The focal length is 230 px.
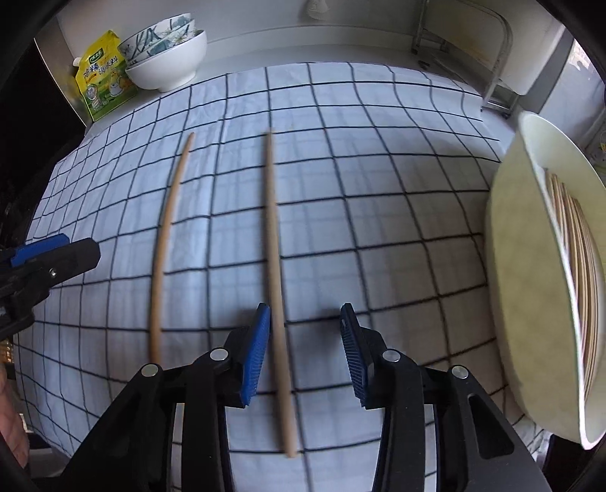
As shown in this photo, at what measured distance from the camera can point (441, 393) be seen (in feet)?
0.191

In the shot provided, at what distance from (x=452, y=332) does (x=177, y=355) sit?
17.1cm

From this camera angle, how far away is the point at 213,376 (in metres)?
0.063

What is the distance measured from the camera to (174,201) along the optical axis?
158mm

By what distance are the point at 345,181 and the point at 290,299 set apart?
0.092 meters

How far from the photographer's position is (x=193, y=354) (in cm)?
12.1

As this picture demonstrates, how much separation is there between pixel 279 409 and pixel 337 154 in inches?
7.11

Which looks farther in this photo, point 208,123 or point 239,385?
point 208,123

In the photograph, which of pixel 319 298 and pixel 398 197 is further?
pixel 398 197

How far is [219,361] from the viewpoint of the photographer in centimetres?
6.9

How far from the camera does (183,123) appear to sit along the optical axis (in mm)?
198

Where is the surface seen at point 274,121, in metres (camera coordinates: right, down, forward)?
(-0.027, -0.127, 0.188)

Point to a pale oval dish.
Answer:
[530, 303]

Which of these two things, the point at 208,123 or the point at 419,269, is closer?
the point at 419,269

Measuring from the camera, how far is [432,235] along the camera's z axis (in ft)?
0.468

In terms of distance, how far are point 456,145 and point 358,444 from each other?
0.855 ft

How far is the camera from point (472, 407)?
0.152ft

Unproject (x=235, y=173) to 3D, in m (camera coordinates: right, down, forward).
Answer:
(-0.054, -0.066, 0.167)
